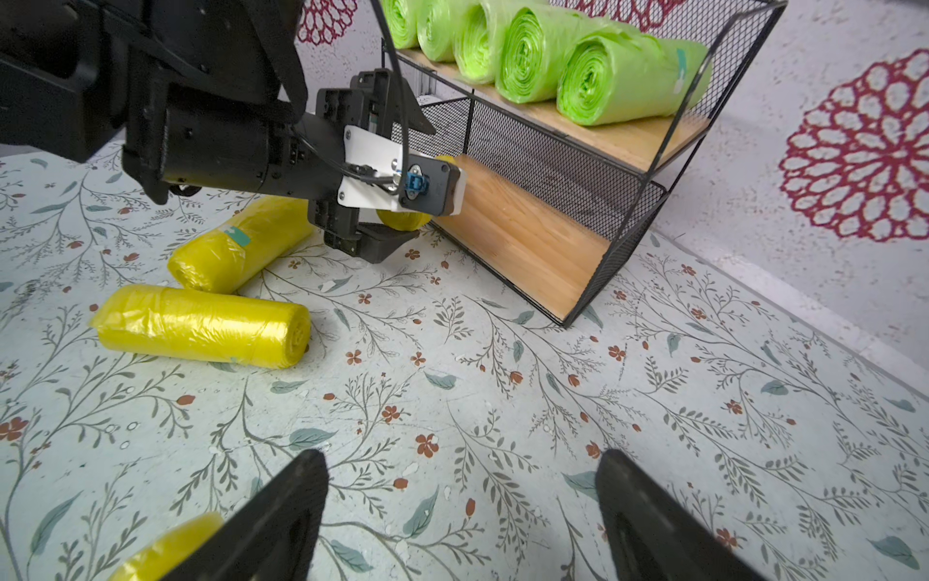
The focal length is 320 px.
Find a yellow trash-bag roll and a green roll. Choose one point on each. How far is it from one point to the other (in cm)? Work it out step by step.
Yellow trash-bag roll: at (182, 323), depth ≈ 23.3 cm
Green roll: at (630, 75), depth ≈ 21.9 cm
Difference across the image ≈ 35.2 cm
Depth difference = 23.3 − 21.9 = 1.4 cm
Straight-line distance = √(difference across the image² + depth difference²) = √(35.2² + 1.4²) = 35.2 cm
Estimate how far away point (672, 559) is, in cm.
6.5
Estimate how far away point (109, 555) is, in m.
0.181
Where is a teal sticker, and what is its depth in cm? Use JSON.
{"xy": [233, 233], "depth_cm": 28.9}
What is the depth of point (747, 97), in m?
0.393
